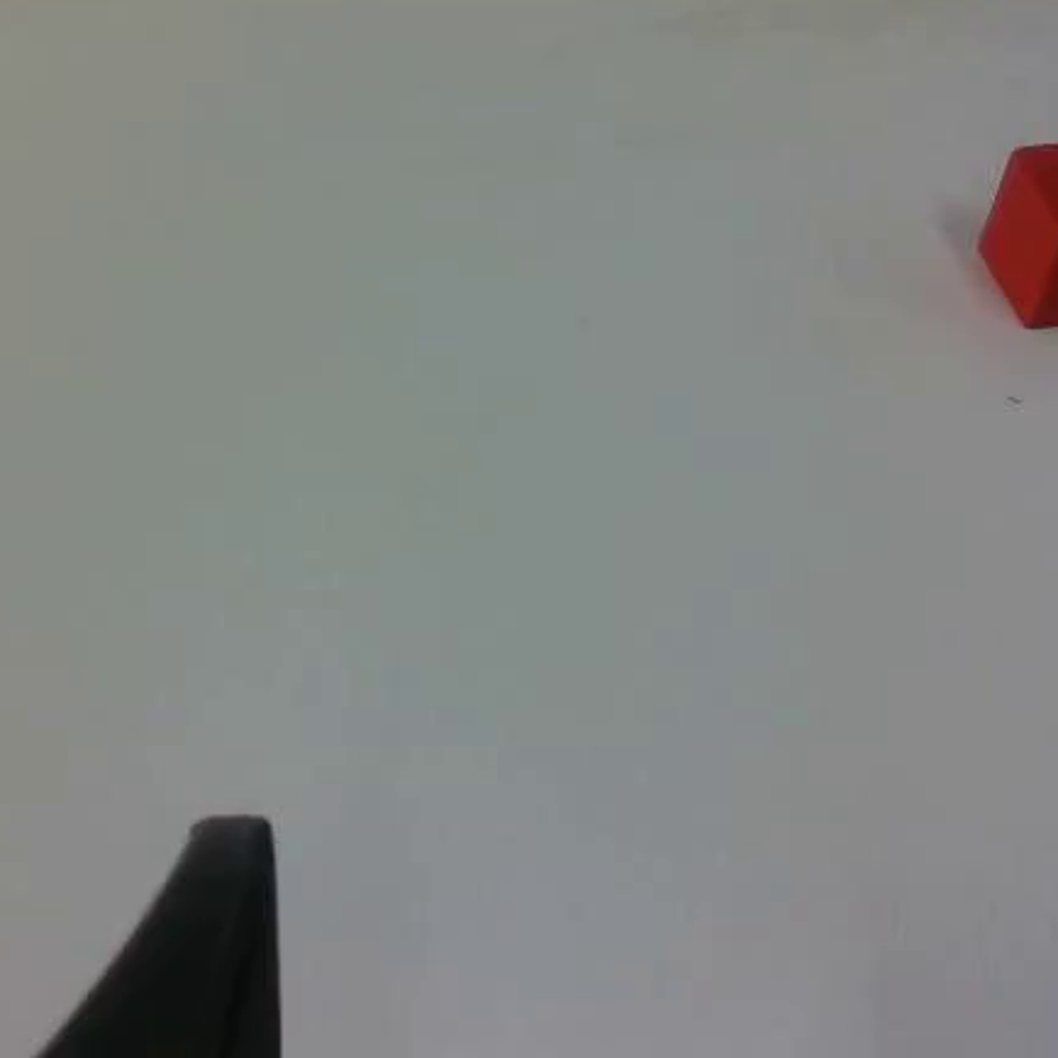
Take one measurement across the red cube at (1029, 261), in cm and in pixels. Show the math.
Actual span: about 6.5 cm
Endpoints: (1029, 147), (1029, 327)
Apparent span = 327 - 147 = 180 px
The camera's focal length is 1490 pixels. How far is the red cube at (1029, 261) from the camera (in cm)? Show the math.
Depth = focal length * actual span / apparent span = 1490 * 6.5 / 180 = 53.8 cm
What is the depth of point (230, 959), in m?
0.090
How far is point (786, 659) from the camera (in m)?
0.461
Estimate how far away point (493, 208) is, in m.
0.612
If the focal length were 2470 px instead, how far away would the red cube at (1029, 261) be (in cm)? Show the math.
Depth = focal length * actual span / apparent span = 2470 * 6.5 / 180 = 89.2 cm
